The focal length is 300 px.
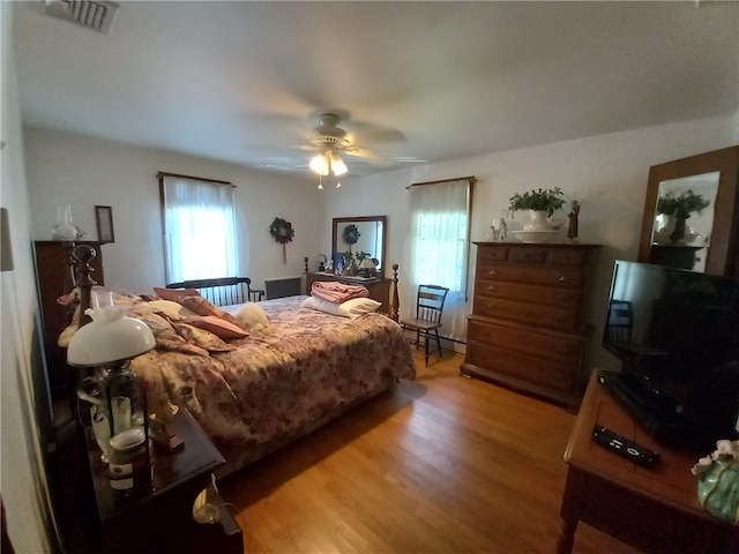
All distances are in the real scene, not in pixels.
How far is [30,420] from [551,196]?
11.4 feet

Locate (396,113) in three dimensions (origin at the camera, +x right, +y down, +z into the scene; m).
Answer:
(0.20, -1.23, 2.23)

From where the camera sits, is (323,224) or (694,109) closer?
(694,109)

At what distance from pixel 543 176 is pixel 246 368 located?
10.5 feet

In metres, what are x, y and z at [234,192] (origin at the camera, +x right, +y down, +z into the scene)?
(-1.82, -1.15, 4.02)

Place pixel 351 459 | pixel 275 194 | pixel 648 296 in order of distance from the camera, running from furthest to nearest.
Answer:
pixel 275 194
pixel 351 459
pixel 648 296

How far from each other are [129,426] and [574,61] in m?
2.51

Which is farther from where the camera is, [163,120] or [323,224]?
[323,224]

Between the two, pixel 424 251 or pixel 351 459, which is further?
pixel 424 251

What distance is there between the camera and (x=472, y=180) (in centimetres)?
344

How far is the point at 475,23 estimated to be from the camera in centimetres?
129

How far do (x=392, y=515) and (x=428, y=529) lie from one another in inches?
7.6

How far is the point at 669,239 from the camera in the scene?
207 centimetres

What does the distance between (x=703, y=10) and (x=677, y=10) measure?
0.10 meters

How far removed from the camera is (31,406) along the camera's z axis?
109cm

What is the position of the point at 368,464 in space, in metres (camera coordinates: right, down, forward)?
(0.00, 1.21, 1.91)

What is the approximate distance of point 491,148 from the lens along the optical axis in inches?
123

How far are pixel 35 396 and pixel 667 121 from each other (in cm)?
424

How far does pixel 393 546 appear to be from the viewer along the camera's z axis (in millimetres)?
1414

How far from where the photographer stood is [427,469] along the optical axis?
189 centimetres

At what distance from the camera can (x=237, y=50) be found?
4.89 feet

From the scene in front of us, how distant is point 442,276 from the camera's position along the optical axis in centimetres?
377

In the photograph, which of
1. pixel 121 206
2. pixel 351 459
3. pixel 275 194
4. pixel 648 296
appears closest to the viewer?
pixel 648 296
